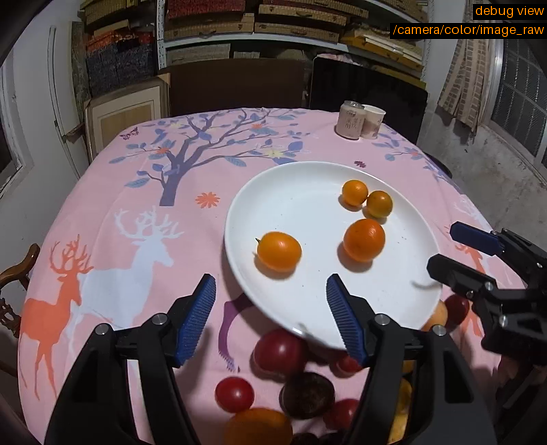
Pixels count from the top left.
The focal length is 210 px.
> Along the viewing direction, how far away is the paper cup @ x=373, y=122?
About 17.6 inches.
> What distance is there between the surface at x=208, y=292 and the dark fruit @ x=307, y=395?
About 4.2 inches.
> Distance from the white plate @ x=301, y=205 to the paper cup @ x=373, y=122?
About 14.7 inches.
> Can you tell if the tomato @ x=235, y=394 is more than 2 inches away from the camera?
Yes.
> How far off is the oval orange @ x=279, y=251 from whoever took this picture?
About 7.1 inches.
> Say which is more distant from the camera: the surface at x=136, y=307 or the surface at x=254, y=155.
The surface at x=254, y=155.
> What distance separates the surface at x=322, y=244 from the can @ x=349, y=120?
About 14.4 inches.
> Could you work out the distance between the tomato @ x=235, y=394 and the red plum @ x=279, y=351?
About 1.8 inches.
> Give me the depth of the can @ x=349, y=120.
About 17.1 inches.
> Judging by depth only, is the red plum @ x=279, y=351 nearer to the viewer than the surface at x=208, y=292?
No.
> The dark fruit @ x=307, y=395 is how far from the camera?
About 4.5 inches.
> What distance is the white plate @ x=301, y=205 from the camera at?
About 10.6 inches.
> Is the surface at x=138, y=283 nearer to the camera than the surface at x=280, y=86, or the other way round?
The surface at x=138, y=283.
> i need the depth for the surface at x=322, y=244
About 9.0 inches.
